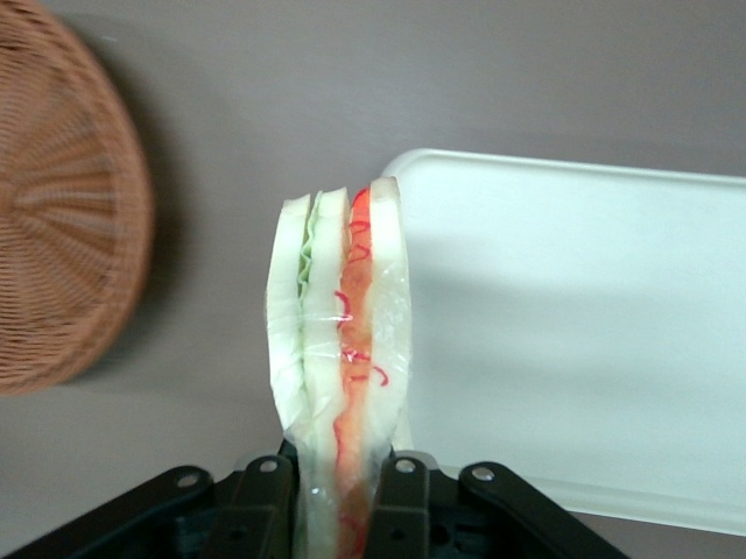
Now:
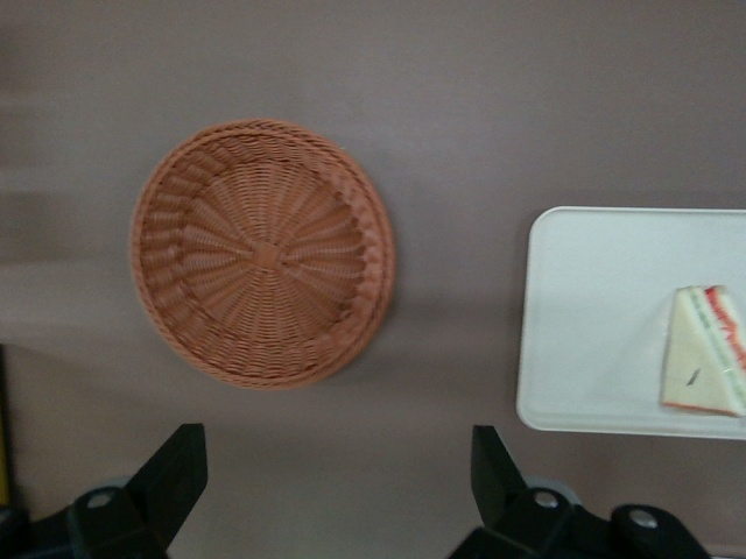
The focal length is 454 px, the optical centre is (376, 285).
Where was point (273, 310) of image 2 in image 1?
[9, 277]
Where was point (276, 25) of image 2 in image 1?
out of view
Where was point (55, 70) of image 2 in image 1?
out of view
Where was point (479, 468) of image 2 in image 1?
on the gripper
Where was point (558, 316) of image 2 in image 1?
[422, 316]
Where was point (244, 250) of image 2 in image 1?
out of view
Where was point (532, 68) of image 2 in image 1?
out of view
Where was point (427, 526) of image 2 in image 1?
out of view
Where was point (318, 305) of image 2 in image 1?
[71, 275]
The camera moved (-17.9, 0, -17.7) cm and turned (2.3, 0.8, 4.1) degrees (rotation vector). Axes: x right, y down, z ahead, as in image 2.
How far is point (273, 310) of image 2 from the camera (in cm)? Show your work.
In image 1: (9, 277)
Lens distortion: small
With the camera's turn undone = (9, 277) rotated by (-2.3, -0.8, -4.1) degrees = (-1, 322)
Shift in x = -1 - 273 = -274 px
Pixels from centre = -1 - 376 = -377 px
Depth = (focal length * move right - pixels from centre * move ahead) / shift = (454 * (-17.9) - (-377) * (-17.7)) / (-274) = (-8126.6 - 6672.9) / (-274) = -14799.5 / (-274) = 54.0 cm
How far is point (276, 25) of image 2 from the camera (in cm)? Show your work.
In image 1: out of view, so can't triangulate
Depth ≈ 49.5 cm
